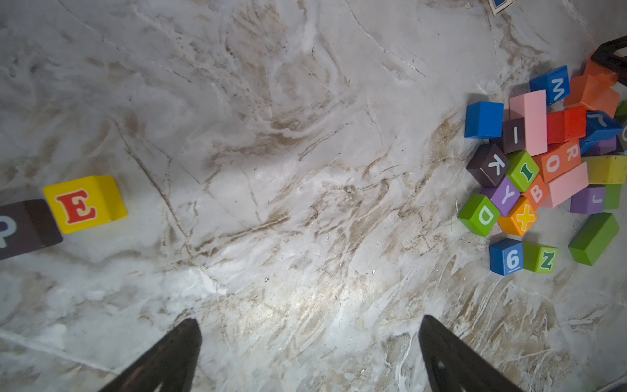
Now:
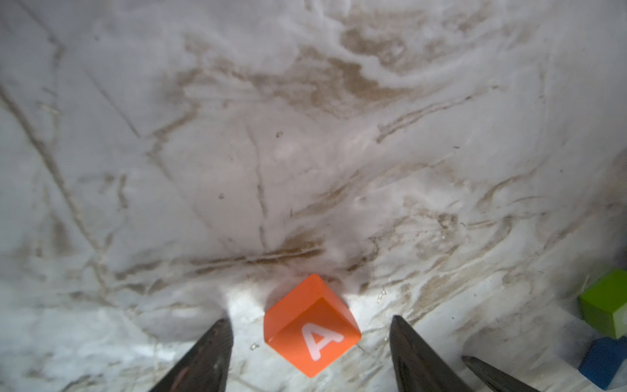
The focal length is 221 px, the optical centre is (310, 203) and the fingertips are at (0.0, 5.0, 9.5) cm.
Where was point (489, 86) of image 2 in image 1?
[343, 124]
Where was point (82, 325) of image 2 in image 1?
[182, 279]
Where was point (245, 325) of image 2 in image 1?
[259, 267]
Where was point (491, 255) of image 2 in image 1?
[384, 202]
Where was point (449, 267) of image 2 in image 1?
[361, 214]
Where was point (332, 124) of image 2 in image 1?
[277, 158]
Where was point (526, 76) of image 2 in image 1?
[360, 115]
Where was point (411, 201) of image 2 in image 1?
[326, 183]
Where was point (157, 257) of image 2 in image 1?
[212, 236]
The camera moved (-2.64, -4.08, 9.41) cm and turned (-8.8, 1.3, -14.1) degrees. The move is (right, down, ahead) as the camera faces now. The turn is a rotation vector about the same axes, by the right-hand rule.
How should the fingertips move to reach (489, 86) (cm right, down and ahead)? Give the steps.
Same point in image 1: (343, 124)
Lens distortion: small
With the camera's turn undone = (343, 124) rotated by (8.8, -1.3, 14.1) degrees = (364, 95)
Disparity in x = 364 − 489 = -125 px
Pixels from centre = 364 − 310 = 54 px
Depth = (focal length × move right − pixels from centre × move ahead) ÷ disparity = (221 × (-2.64) − 54 × 9.41) ÷ (-125) = (-583.44 − 508.14) ÷ (-125) = -1091.58 ÷ (-125) = 8.7 cm
Right of the camera ≈ 7.1 cm
Down from the camera ≈ -4.3 cm
From the fingertips = (right, down, depth) − fingertips = (7.1, -4.3, 8.7) − (0.0, 5.0, 9.5) = (7.1, -9.3, -0.8) cm
Between the fingers? no
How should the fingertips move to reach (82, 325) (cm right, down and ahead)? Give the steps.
Same point in image 1: (182, 279)
Lens distortion: small
With the camera's turn undone = (182, 279) rotated by (8.8, -1.3, 14.1) degrees = (169, 211)
Disparity in y = 211 − 325 = -114 px
Pixels from centre = 211 − 203 = 8 px
Depth = (focal length × move down − pixels from centre × move ahead) ÷ disparity = (221 × (-4.08) − 8 × 9.41) ÷ (-114) = (-901.68 − 75.28) ÷ (-114) = -976.96 ÷ (-114) = 8.6 cm
Right of the camera ≈ -8.9 cm
Down from the camera ≈ 4.4 cm
From the fingertips = (right, down, depth) − fingertips = (-8.9, 4.4, 8.6) − (0.0, 5.0, 9.5) = (-8.9, -0.6, -0.9) cm
Between the fingers? no
